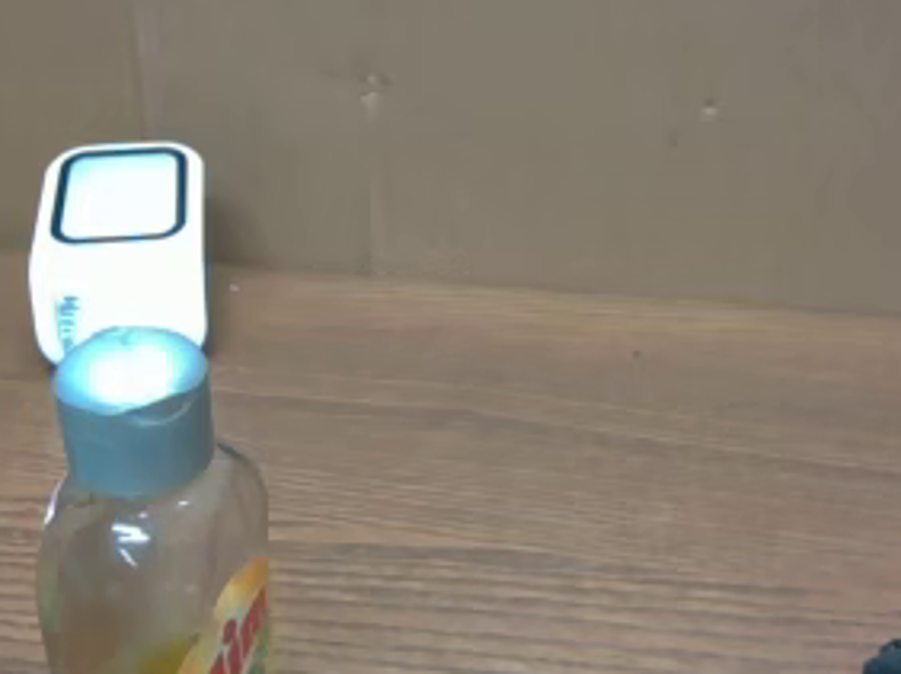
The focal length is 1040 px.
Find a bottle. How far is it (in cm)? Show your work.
Position in the image: (154, 566)
Opposite edges: (43, 622), (266, 602)
Size in the image = sqrt((266 - 43)**2 + (622 - 602)**2) = 224 px
Actual size ~ 4.7 cm
Distance from the camera = focal length * actual size / size in the image = 1040 * 4.7 / 224 = 21.8 cm
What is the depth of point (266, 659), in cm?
24.1
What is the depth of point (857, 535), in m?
0.412
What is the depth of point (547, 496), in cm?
44.1
